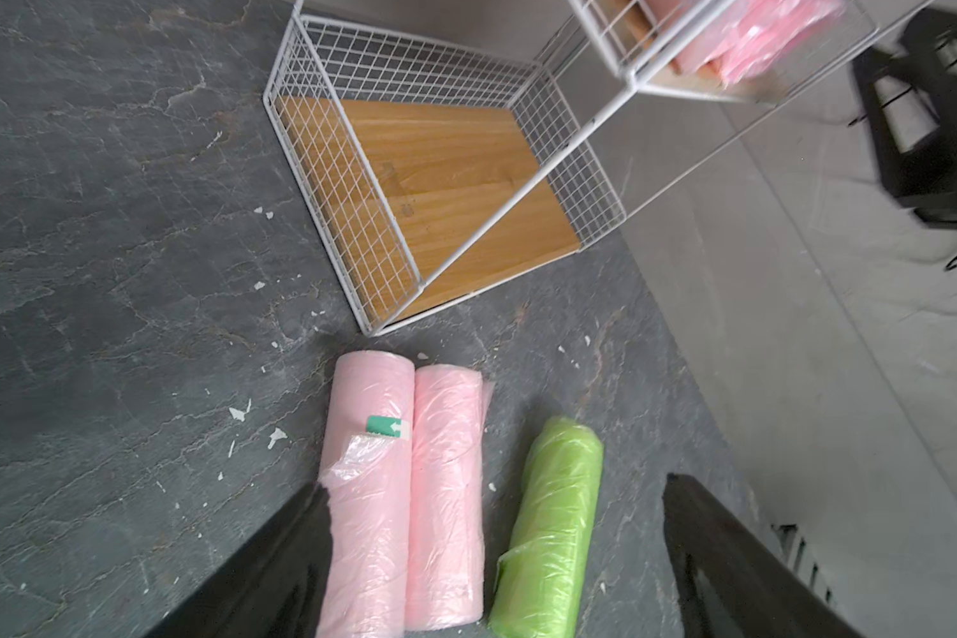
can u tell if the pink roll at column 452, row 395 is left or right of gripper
Left.
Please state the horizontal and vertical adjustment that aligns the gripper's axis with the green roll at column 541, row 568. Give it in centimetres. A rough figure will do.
Right 3cm, then down 19cm.
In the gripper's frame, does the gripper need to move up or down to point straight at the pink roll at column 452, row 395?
Down.
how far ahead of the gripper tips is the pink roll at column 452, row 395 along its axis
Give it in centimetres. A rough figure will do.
15cm.
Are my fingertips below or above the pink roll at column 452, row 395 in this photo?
Below.
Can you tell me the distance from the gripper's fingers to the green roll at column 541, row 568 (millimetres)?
218mm.
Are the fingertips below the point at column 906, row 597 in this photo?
No.
